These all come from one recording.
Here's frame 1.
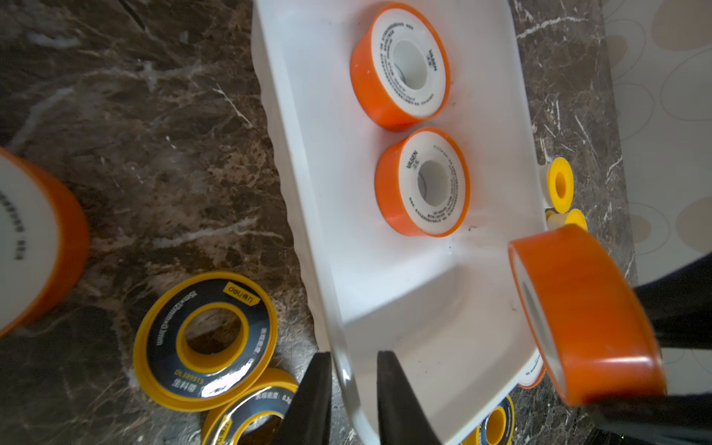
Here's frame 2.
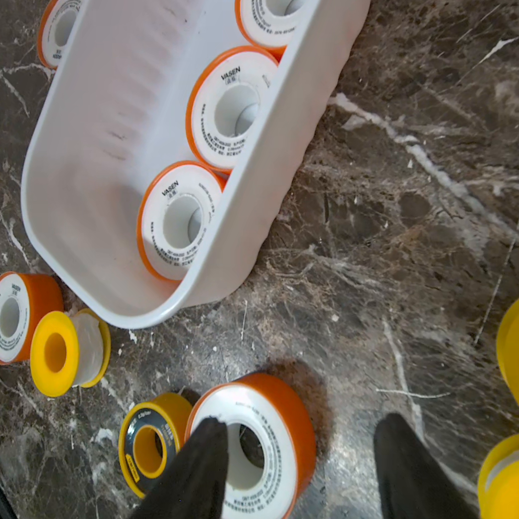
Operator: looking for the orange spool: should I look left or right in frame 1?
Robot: right
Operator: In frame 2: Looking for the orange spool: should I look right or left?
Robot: left
